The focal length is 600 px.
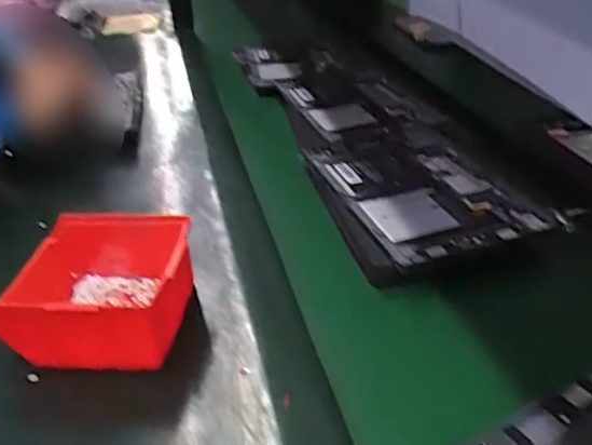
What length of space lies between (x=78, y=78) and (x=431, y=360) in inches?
25.98

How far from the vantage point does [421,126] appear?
76.4 centimetres

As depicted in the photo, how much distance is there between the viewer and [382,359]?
545 millimetres

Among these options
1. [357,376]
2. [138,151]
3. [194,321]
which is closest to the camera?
[194,321]

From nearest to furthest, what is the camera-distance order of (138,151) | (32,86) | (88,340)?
(88,340) → (138,151) → (32,86)

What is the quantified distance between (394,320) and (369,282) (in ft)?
0.128

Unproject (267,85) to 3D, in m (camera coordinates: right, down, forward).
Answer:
(-0.046, -0.222, 0.980)

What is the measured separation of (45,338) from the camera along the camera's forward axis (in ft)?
1.406

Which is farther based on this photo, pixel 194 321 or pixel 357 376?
pixel 357 376

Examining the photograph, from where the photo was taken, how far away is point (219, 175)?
2.345ft

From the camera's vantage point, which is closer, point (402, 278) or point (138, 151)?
point (402, 278)

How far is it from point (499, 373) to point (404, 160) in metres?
0.272

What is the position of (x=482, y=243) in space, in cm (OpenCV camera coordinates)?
(16.5, 1.9, 52.9)

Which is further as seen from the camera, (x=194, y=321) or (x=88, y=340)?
(x=194, y=321)

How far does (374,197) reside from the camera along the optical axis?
613 millimetres

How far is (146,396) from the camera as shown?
437 millimetres

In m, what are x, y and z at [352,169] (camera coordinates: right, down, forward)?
(0.062, -0.059, 0.661)

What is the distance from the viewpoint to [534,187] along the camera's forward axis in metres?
0.726

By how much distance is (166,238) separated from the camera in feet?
1.651

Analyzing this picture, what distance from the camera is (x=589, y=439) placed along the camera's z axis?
354 millimetres

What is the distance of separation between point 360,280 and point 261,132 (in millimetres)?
355

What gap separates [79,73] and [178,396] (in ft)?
2.091

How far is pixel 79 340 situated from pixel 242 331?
12.1 cm
